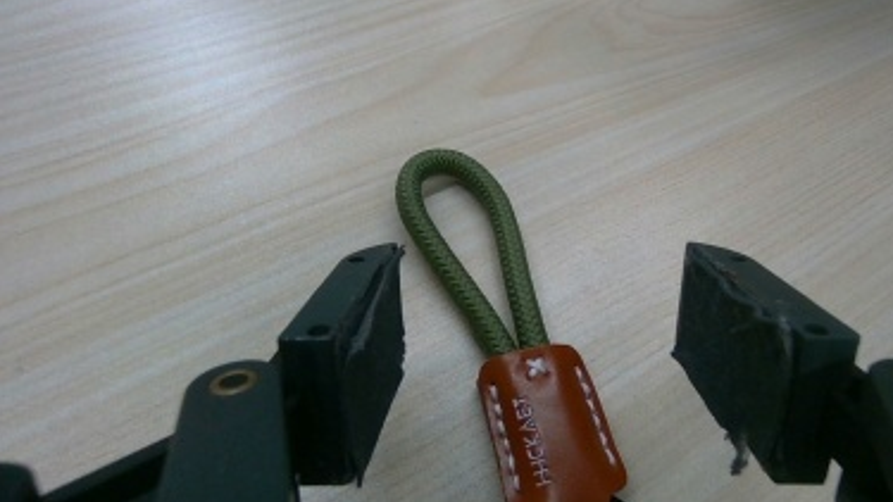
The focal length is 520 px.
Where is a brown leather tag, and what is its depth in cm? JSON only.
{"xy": [558, 455], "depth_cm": 10.4}
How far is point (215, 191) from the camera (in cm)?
14.3
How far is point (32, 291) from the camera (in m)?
0.123
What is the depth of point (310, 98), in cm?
16.6
